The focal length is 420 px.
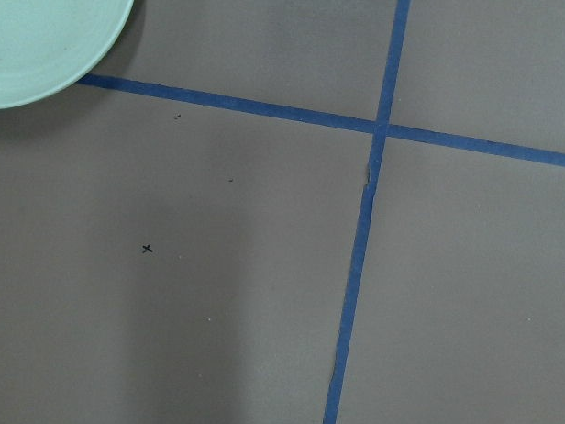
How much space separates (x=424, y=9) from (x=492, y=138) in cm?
11.4

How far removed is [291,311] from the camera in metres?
0.338

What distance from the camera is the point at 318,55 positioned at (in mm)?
333

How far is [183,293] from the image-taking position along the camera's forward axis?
0.338 m

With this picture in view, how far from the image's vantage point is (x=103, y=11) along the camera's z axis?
31.8cm

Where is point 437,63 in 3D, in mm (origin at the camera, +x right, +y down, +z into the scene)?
(122, -117, 333)

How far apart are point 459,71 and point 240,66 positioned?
6.79 inches

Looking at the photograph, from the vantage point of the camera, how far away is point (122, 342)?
1.113 feet

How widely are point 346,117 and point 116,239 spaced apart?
20.7cm

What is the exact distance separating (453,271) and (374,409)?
0.419 feet

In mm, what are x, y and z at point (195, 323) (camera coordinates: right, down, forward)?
(-69, 89, 339)

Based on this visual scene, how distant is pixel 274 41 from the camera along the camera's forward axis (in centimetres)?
33.3

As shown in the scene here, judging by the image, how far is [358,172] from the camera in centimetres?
33.5

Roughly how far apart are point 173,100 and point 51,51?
0.097m

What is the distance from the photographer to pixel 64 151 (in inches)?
13.19

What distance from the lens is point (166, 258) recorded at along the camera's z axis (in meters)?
0.338

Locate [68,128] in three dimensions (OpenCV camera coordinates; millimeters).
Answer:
(-169, -66, 334)

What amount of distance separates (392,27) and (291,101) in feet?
0.320
